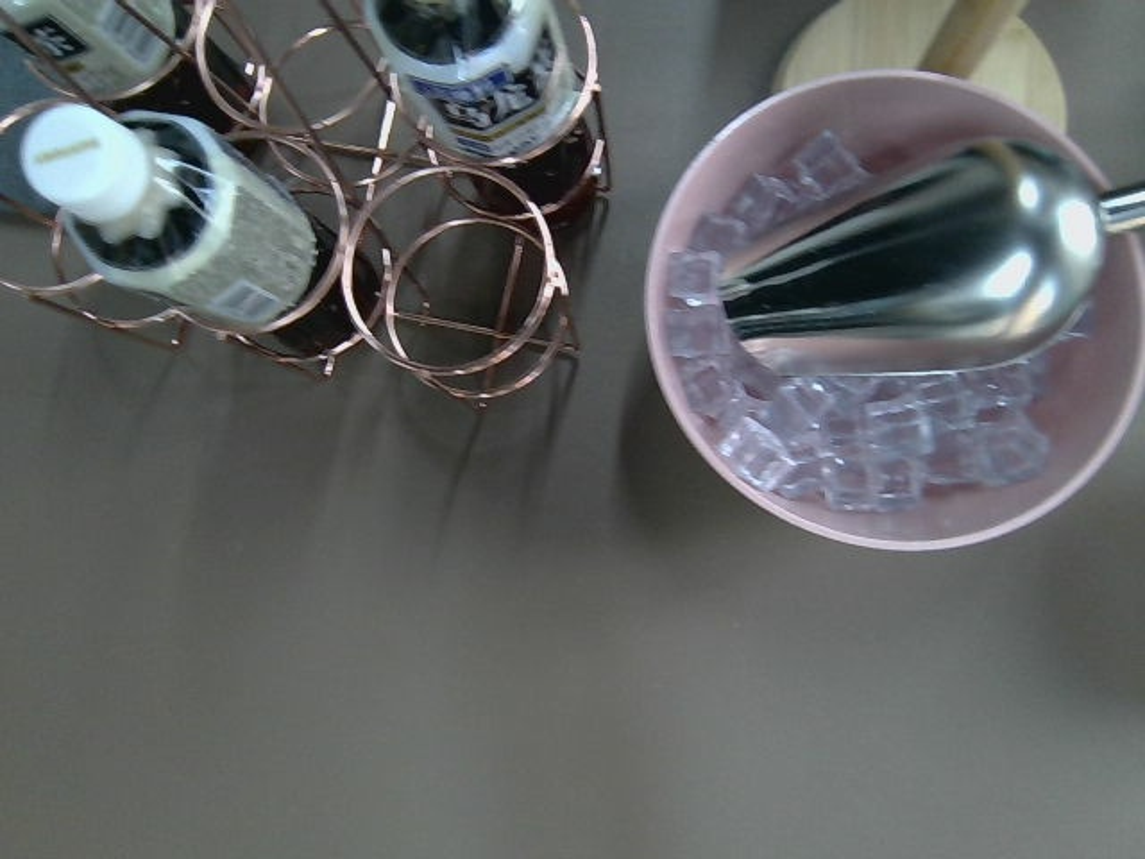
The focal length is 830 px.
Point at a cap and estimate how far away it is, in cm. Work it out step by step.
Location: (84, 161)
Opposite edges: (61, 204), (110, 119)
Apparent span = √((110 - 61)² + (204 - 119)²) = 98 px
True span ≈ 2.9 cm
Distance = focal length × true span / apparent span = 830 × 2.9 / 98 = 24.6 cm
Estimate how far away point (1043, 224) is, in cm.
31.2
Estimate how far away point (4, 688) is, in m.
0.445
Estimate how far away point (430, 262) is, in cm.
45.5
